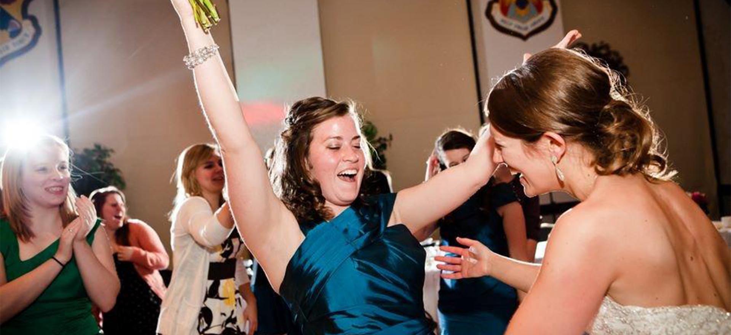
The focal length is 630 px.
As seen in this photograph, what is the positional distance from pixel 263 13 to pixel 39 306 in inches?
205

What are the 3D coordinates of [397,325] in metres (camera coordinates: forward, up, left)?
(1.60, -0.40, -0.08)

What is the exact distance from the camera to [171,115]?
7.32m

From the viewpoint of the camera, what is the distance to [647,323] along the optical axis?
119cm

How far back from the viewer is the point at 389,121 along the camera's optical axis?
7.43 meters

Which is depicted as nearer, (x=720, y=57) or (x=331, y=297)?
(x=331, y=297)

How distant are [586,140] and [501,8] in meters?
6.39

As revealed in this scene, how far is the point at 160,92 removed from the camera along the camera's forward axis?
735 centimetres

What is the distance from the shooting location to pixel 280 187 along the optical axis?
1.84 m

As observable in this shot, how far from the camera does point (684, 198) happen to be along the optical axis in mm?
1317

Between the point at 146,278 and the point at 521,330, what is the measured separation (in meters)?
3.18

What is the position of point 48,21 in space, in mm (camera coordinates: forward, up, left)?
(7160, 1651, 3575)

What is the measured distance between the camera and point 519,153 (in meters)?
1.39

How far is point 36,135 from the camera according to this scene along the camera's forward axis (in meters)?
2.50

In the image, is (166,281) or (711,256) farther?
(166,281)

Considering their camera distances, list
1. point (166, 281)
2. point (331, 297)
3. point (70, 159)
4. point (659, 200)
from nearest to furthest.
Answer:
1. point (659, 200)
2. point (331, 297)
3. point (166, 281)
4. point (70, 159)

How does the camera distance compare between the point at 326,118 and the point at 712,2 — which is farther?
the point at 712,2

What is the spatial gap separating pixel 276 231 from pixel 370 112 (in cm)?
587

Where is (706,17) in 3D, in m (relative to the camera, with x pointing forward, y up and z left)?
(7.48, 1.77, -4.02)

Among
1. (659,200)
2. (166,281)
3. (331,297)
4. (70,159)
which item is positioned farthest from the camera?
(70,159)

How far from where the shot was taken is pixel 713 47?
7406 mm

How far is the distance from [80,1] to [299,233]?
6.76m

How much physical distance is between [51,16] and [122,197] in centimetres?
396
